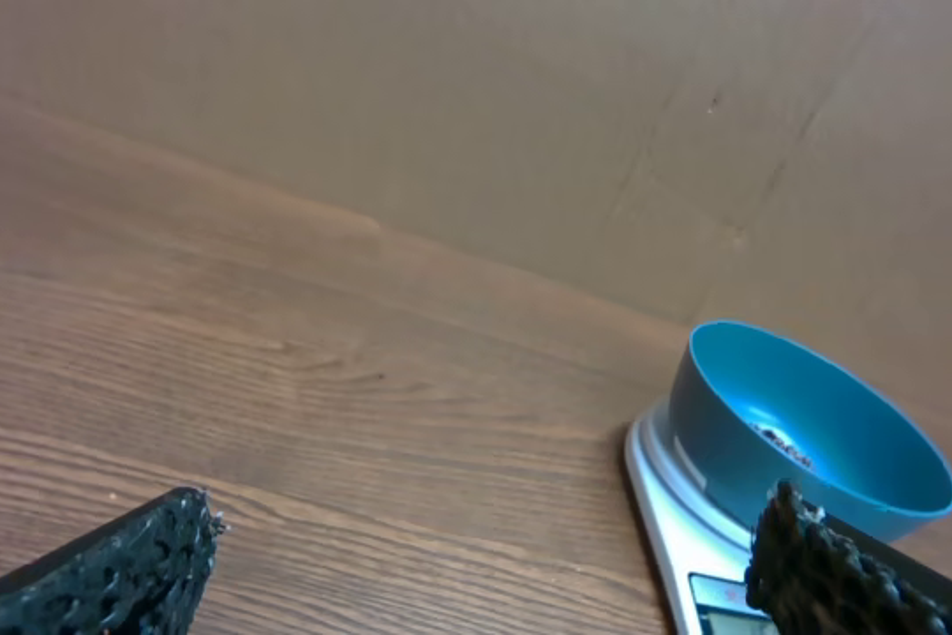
How far is the white scale @ x=700, y=540 laterally from where the fingertips are?
(A) 120 mm to the left
(B) 120 mm to the right
B
What's the remaining forward stroke to the bowl @ x=776, y=415?
(A) 400 mm
(B) 198 mm
(C) 281 mm
(D) 139 mm
C
If the hand keeps moving straight where it points, how far until the fingertips are level with the white scale @ x=700, y=540?
(A) 81 mm
(B) 244 mm
(C) 169 mm
(D) 117 mm
C
You're trying to reach the bowl @ x=776, y=415. Move left or right?
(A) left
(B) right
B
I'm the arm. In my wrist camera, how far is the white scale @ x=700, y=540 above or below where I'm pointing?
(A) 187 mm up
(B) 187 mm down
B
